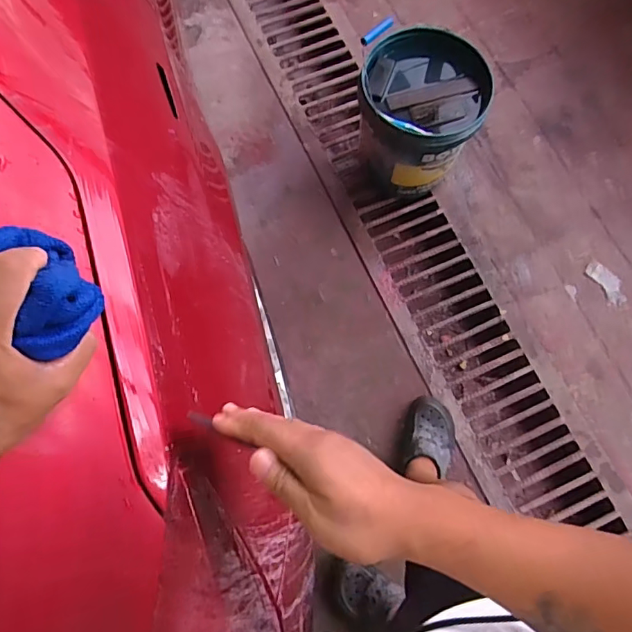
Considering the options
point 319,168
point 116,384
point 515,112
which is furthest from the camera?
point 515,112

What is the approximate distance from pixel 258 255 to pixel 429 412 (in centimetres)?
65.3

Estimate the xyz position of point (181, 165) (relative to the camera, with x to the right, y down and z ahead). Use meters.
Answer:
(-0.155, -0.174, 0.577)

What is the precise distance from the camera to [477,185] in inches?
60.44

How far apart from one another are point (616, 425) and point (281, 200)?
1.105m

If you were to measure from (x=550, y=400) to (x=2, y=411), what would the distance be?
51.58 inches

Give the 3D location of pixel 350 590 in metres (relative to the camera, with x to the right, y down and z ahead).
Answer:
(0.079, 0.620, 1.128)

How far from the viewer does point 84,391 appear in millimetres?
386

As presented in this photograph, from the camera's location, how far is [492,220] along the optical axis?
4.894 ft

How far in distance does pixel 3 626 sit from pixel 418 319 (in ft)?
4.285

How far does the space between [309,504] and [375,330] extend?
1021 mm

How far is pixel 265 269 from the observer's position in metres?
1.412

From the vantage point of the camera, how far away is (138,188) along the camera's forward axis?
18.79 inches

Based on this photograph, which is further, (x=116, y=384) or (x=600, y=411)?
(x=600, y=411)

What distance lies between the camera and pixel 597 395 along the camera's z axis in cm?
131.6

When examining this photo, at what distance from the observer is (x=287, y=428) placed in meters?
0.377

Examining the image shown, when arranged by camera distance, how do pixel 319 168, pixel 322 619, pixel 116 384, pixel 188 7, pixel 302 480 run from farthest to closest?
1. pixel 188 7
2. pixel 319 168
3. pixel 322 619
4. pixel 116 384
5. pixel 302 480

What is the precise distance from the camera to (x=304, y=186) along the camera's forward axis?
148.1cm

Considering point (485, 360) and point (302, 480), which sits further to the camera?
point (485, 360)

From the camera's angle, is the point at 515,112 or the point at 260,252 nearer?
the point at 260,252

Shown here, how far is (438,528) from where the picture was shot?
339 millimetres

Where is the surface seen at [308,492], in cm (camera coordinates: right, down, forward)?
(-0.6, 12.4, 35.1)

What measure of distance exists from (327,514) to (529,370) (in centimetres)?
115.2
